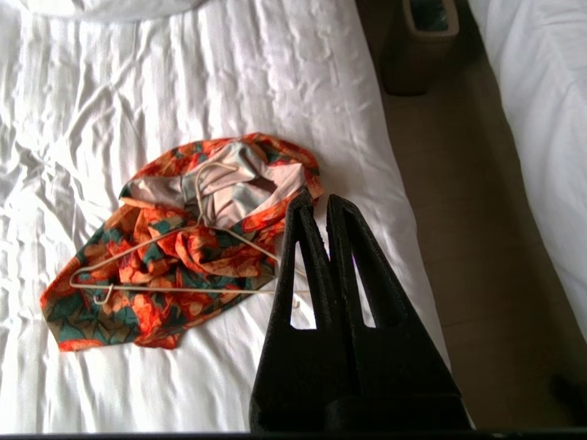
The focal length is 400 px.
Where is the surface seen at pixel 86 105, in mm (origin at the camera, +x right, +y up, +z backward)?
(-403, 223, -764)

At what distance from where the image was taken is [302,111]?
0.771 metres

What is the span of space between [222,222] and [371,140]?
32.8 cm

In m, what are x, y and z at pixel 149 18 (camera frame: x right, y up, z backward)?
(-0.307, 0.430, -0.837)

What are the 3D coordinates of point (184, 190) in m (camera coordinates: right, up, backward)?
(-0.184, 0.051, -0.668)

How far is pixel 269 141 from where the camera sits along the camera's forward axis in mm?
698

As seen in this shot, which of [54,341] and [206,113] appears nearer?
[54,341]

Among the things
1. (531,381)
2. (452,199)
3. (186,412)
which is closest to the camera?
(186,412)

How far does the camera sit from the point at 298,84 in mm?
789

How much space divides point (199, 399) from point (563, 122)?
3.220 ft

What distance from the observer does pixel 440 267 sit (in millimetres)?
1282

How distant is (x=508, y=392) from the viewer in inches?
45.24

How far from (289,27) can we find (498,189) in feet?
3.144

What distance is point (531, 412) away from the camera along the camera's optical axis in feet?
3.711

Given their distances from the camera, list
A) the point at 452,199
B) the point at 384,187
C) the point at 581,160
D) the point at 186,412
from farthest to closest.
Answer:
the point at 452,199 → the point at 581,160 → the point at 384,187 → the point at 186,412

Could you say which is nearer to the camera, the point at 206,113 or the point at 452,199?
the point at 206,113

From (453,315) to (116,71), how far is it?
1.134 metres

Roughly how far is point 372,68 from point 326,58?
0.112 meters

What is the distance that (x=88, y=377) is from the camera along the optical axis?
0.602 meters

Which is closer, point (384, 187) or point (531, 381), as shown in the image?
point (384, 187)

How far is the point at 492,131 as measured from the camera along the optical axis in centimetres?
146.4

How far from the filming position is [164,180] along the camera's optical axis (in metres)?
0.665

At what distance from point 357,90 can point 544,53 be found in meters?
0.522
